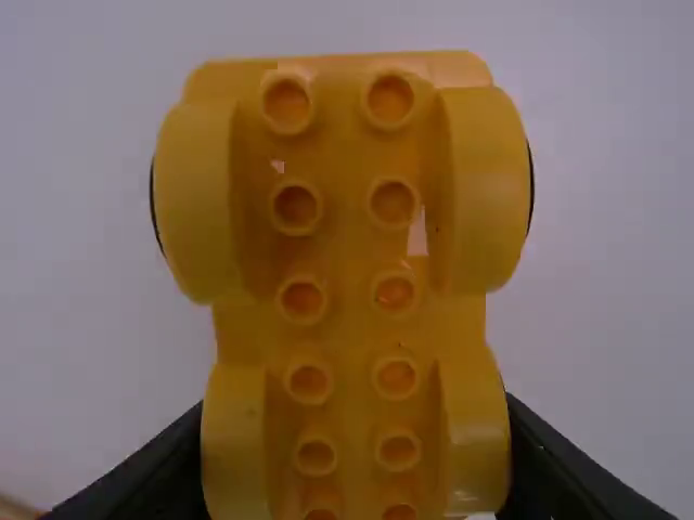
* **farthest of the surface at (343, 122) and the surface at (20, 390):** surface at (20, 390)
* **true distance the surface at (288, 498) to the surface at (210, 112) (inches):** 2.9
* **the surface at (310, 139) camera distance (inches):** 2.8
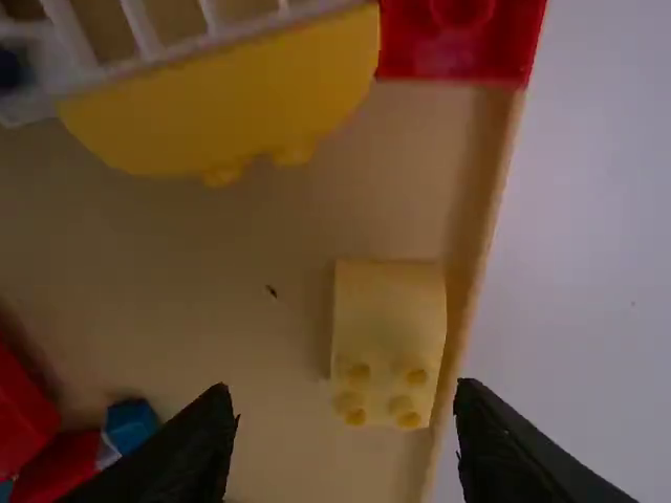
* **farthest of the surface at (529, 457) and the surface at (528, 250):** surface at (528, 250)
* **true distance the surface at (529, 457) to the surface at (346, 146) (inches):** 3.3
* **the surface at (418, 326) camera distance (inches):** 4.5
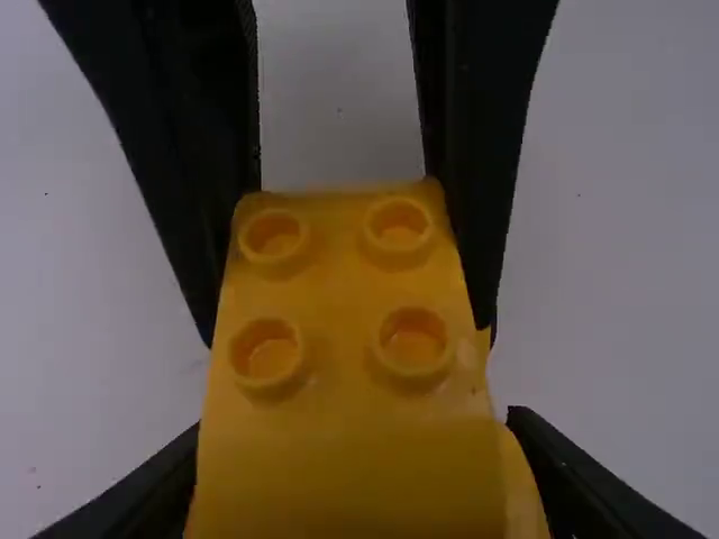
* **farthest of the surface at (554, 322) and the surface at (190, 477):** surface at (554, 322)
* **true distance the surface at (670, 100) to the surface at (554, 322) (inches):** 4.5
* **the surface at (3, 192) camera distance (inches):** 5.8
